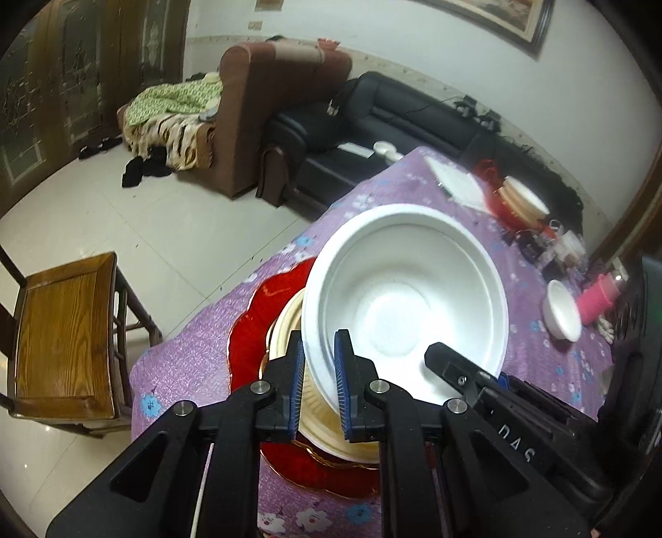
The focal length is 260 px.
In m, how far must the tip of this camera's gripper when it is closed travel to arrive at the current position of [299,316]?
0.034

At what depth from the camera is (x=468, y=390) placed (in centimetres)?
10.3

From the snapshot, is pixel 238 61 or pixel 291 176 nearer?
pixel 238 61

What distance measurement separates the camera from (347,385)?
8.1cm

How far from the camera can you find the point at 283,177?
1305mm

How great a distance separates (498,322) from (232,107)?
4.174 feet

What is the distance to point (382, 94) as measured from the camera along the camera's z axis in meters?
1.246

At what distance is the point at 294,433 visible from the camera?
0.065 metres

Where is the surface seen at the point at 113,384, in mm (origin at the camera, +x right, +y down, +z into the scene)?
(-390, 214, 332)

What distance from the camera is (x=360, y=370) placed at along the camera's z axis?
90 mm

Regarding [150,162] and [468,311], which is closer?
[468,311]

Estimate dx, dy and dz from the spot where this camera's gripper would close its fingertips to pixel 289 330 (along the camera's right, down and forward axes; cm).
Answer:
(-1.8, 0.1, 2.4)

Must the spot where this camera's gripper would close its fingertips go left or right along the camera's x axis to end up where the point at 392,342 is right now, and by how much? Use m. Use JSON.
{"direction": "right", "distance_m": 0.047}

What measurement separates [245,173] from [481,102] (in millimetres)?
1555

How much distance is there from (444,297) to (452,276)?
0.015 m

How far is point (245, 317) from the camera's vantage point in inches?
6.88

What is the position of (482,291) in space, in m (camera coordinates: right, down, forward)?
(0.104, 0.013, 0.138)

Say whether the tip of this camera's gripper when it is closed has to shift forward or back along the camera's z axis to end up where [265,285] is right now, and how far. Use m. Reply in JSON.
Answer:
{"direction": "forward", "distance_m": 0.062}

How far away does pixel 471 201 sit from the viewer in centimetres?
50.8

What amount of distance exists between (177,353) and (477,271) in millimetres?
232

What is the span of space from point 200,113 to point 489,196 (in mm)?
1610

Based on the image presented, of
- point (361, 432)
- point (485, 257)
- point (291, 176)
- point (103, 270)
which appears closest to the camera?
point (361, 432)

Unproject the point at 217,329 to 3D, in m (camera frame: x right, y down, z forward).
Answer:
(-0.087, 0.050, 0.205)

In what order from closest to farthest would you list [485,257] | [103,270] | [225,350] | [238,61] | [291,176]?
[485,257] < [225,350] < [103,270] < [238,61] < [291,176]

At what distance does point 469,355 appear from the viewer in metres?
0.134

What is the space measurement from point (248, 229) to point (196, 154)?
54.9cm

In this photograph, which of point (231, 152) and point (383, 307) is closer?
point (383, 307)
